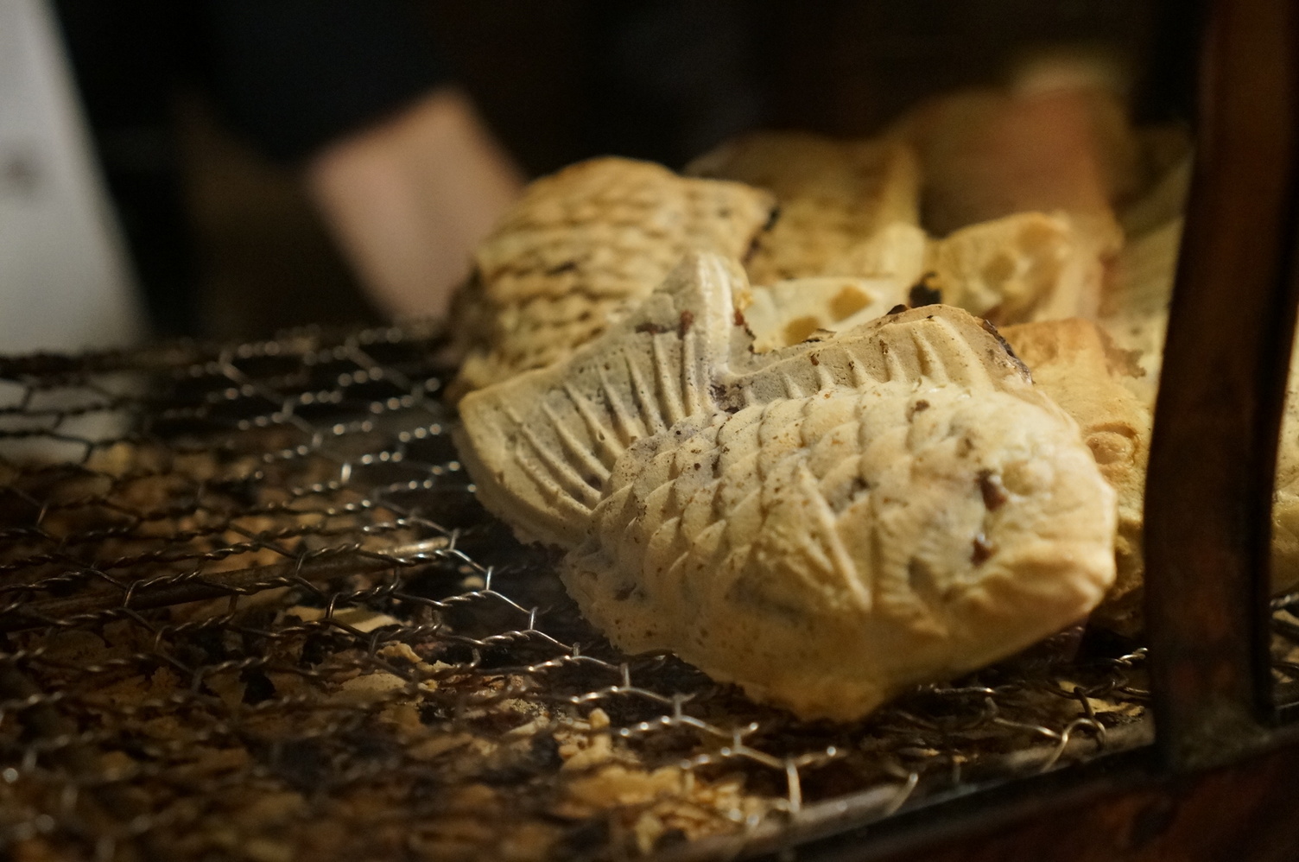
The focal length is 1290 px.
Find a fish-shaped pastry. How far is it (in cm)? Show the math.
Pixel: (801, 492)
Endpoints: (458, 435), (1112, 549)
Apparent span = sqrt((1112 - 458)^2 + (549 - 435)^2) = 664 px
True span ≈ 12.8 cm
Distance = focal length * true span / apparent span = 1290 * 12.8 / 664 = 24.9 cm
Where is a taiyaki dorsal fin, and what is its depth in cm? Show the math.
Pixel: (882, 358)
Endpoints: (721, 381), (1004, 347)
Apparent span = sqrt((1004 - 721)^2 + (381 - 347)^2) = 285 px
True span ≈ 5.9 cm
Distance = focal length * true span / apparent span = 1290 * 5.9 / 285 = 26.7 cm
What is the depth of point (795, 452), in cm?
25.0
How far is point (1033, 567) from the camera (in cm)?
22.3
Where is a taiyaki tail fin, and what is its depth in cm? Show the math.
Pixel: (599, 402)
Endpoints: (484, 503), (742, 278)
Apparent span = sqrt((742 - 484)^2 + (503 - 278)^2) = 342 px
True span ≈ 8.1 cm
Distance = focal length * true span / apparent span = 1290 * 8.1 / 342 = 30.6 cm
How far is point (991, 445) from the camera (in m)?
0.232
